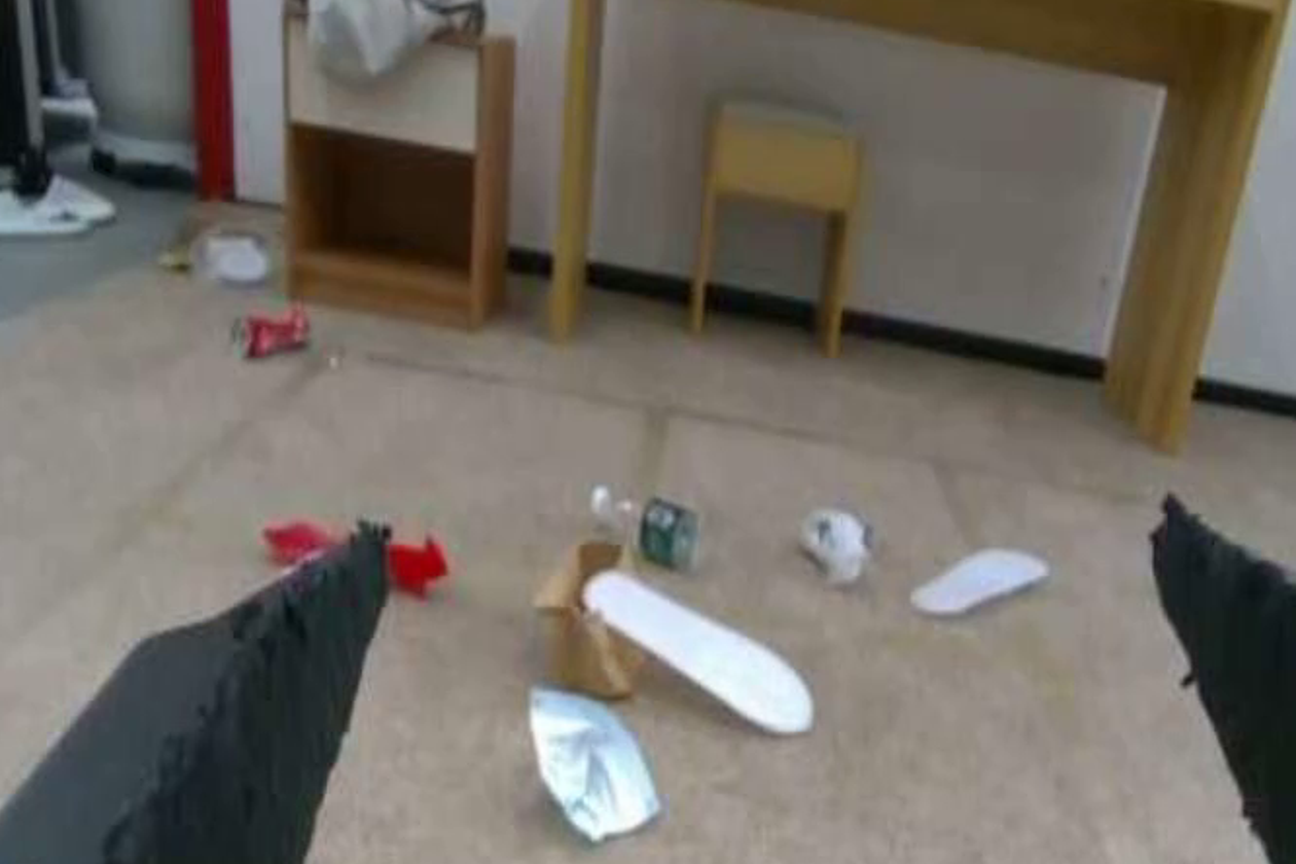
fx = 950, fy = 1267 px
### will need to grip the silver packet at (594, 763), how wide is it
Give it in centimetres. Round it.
10 cm

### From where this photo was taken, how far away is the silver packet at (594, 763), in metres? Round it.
0.89 m

